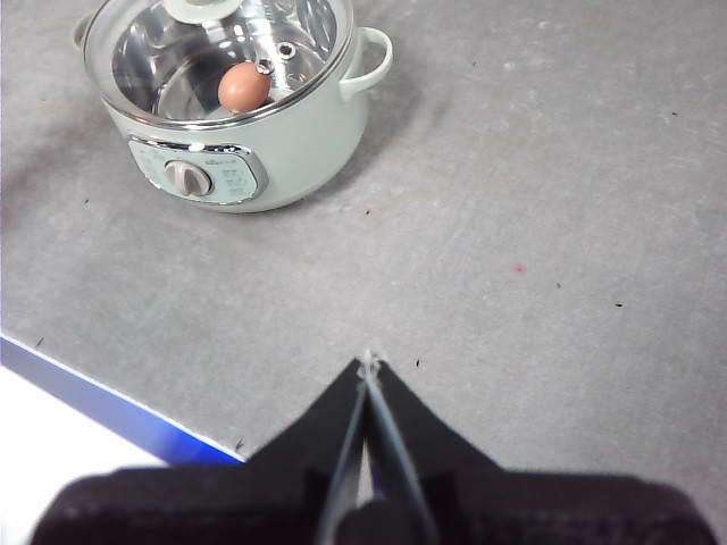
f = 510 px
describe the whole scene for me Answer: A pale green electric pot with a control knob sits on a grey surface at the upper left, with a brown egg visible in it and a clear lid on top. The rest of the surface is mostly bare, with a few dark specks and a small pink spot. Dark gripper fingers come in from the bottom, and a blue edge with a bright white area shows at the lower left.
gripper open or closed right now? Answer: Closed, fingertips together
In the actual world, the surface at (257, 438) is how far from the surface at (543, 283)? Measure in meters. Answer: 0.283 m
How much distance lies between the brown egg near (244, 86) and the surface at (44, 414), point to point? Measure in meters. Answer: 0.339 m
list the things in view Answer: Electric pot, glass lid, egg, grey surface, gripper
